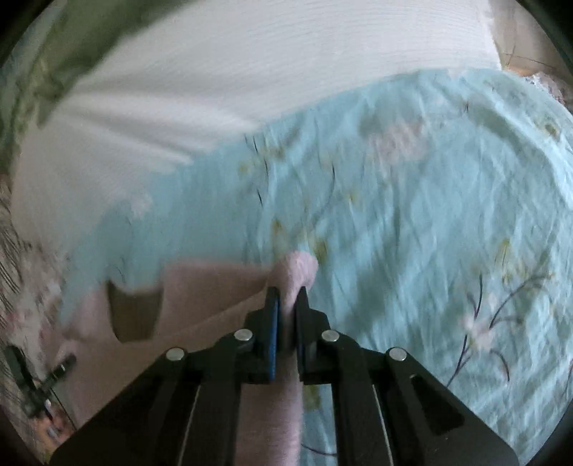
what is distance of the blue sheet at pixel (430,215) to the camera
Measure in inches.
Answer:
6.7 inches
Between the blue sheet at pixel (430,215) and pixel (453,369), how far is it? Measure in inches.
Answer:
5.2 inches
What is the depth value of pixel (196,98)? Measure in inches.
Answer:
10.4 inches
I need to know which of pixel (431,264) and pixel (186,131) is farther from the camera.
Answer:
pixel (186,131)
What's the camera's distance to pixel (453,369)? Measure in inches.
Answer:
3.9 inches
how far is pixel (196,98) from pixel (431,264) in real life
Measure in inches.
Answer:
14.2 inches
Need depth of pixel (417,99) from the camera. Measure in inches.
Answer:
9.2 inches
